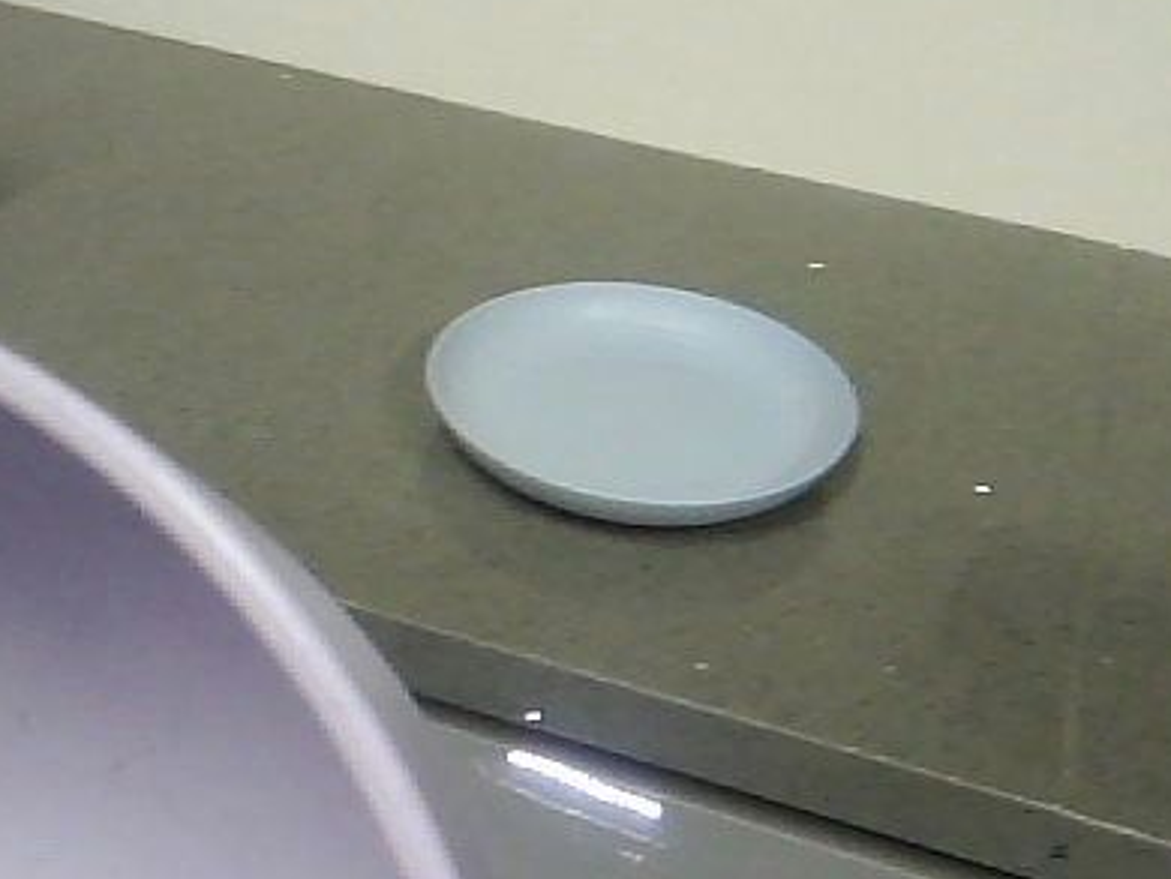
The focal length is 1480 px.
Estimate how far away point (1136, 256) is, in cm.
104.2
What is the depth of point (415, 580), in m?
0.675
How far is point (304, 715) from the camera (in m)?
0.138
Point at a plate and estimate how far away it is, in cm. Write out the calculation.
Pixel: (617, 400)
Endpoints: (433, 403), (857, 403)
Size in the image = 857 − 433 = 424 px
True size ≈ 22.4 cm
Depth = focal length × true size ÷ size in the image = 1480 × 22.4 ÷ 424 = 78.2 cm
